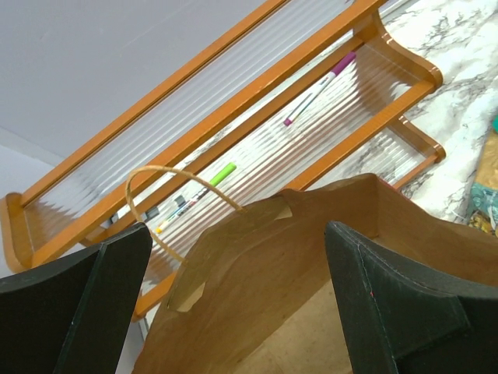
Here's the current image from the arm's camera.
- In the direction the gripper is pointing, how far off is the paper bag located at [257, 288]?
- Estimated 2.9 in.
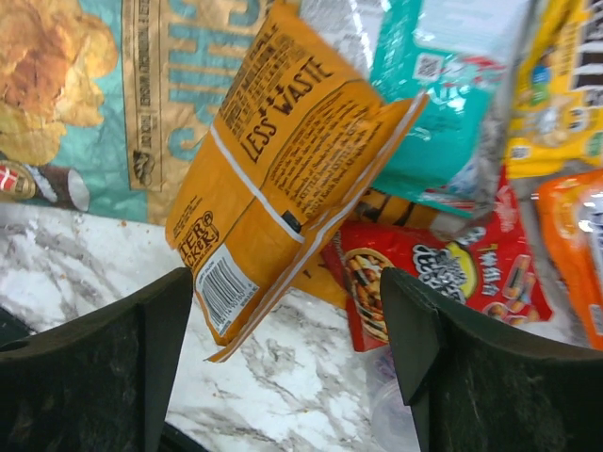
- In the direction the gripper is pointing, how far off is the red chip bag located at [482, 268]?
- Estimated 1.2 in.
